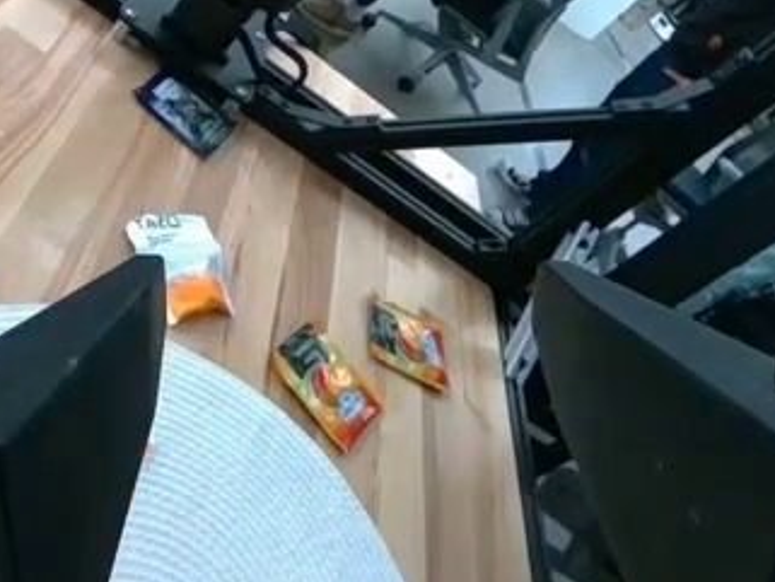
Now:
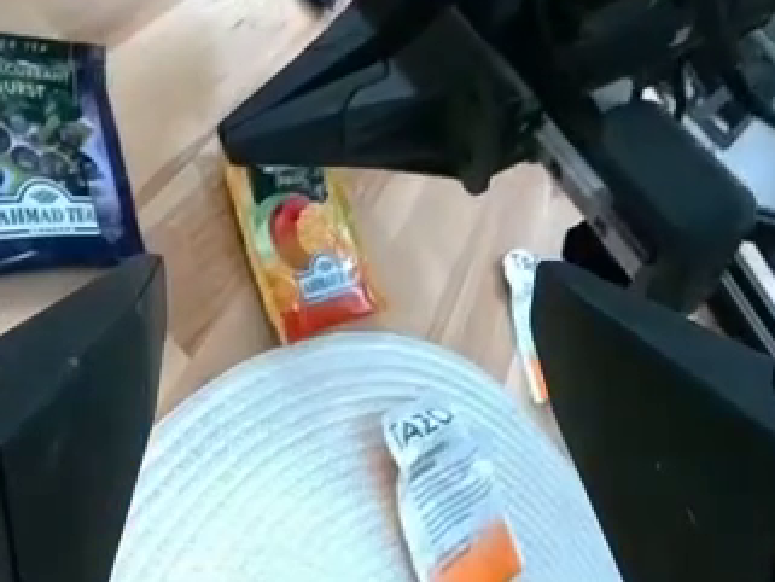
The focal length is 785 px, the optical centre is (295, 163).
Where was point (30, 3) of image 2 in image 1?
out of view
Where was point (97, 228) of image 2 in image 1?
out of view
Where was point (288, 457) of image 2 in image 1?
out of view
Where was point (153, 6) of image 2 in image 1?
out of view
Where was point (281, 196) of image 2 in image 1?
out of view
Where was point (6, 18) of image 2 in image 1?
out of view
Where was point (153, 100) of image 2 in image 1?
out of view
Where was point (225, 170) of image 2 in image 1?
out of view
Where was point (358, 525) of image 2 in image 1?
out of view
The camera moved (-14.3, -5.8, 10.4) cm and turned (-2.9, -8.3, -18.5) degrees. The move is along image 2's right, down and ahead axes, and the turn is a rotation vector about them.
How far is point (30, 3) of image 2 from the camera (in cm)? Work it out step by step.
In image 1: out of view, so can't triangulate
Depth ~ 25.0 cm
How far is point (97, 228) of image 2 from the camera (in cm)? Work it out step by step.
In image 1: out of view, so can't triangulate
Depth ~ 22.9 cm
